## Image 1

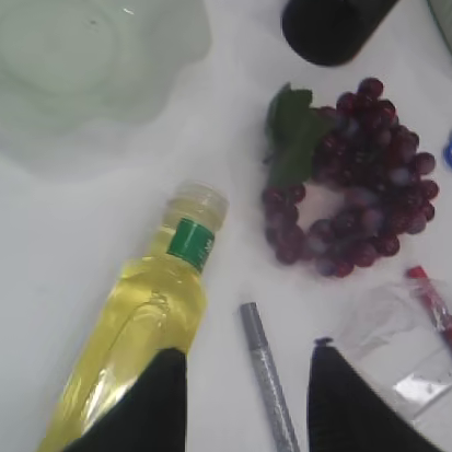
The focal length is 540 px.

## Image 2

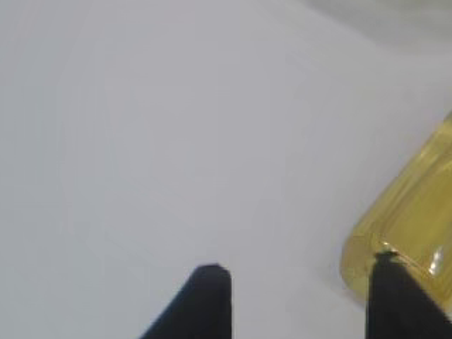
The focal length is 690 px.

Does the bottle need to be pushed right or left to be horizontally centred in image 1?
right
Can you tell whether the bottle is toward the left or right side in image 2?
right
